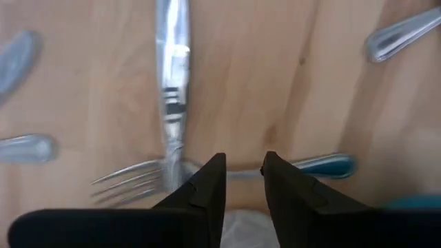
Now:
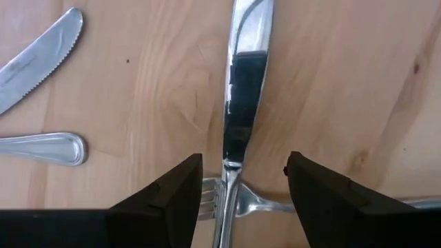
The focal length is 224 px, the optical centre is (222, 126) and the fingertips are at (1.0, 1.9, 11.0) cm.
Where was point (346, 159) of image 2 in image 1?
[263, 132]
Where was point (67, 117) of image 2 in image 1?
[32, 122]
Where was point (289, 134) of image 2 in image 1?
[216, 117]
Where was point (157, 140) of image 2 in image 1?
[112, 132]
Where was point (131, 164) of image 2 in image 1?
[94, 154]
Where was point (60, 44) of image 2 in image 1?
[16, 61]
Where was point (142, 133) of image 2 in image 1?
[98, 128]
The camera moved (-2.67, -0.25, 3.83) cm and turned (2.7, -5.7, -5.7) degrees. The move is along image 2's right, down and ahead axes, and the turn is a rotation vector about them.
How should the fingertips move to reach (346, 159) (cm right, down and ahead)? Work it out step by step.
Same point in image 1: (263, 132)
Lens distortion: small
Without the rotation = (263, 132) rotated by (-2.7, 5.7, 5.7) degrees = (285, 148)
Disparity in x = 285 - 346 = -61 px
Pixels from centre = 285 - 222 = 63 px
Depth = (focal length * move right - pixels from centre * move ahead) / disparity = (224 * (-2.67) - 63 * 3.83) / (-61) = (-598.08 - 241.29) / (-61) = -839.37 / (-61) = 13.8 cm
Right of the camera: about 7.8 cm
Down from the camera: about 2.1 cm
From the fingertips = (right, down, depth) - fingertips = (7.8, 2.1, 13.8) - (1.0, 1.9, 11.0) = (6.8, 0.2, 2.8) cm
Between the fingers? no
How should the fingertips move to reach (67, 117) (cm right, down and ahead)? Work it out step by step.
Same point in image 1: (32, 122)
Lens distortion: small
Without the rotation = (32, 122) rotated by (-2.7, 5.7, 5.7) degrees = (68, 116)
Disparity in x = 68 - 67 = 1 px, too small to triangulate
Estimated depth: about 13.6 cm
Right of the camera = (x - centre x) * depth / focal length = (67 - 222) * 13.6 / 224 = -9.4 cm
Down from the camera = (y - centre y) * depth / focal length = (117 - 126) * 13.6 / 224 = -0.5 cm
From the fingertips = (right, down, depth) - fingertips = (-9.4, -0.5, 13.6) - (1.0, 1.9, 11.0) = (-10.4, -2.4, 2.6) cm
Between the fingers? no
